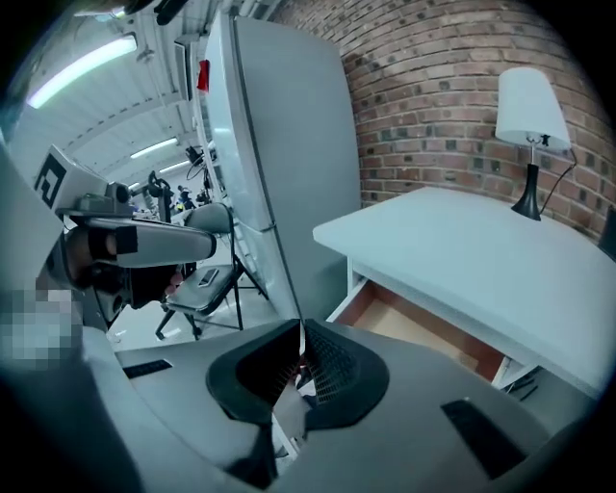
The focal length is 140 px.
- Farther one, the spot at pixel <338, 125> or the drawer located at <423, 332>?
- It's the spot at pixel <338, 125>.
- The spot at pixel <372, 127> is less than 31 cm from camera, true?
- no
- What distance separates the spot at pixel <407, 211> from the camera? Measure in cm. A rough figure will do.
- It's roughly 25 cm from the lens.
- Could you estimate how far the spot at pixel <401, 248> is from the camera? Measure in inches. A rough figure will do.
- Around 6 in.
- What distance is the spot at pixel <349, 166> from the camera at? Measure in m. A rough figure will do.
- Around 0.60 m.
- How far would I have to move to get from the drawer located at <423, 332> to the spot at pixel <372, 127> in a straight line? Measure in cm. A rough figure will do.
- It comes to 80 cm.
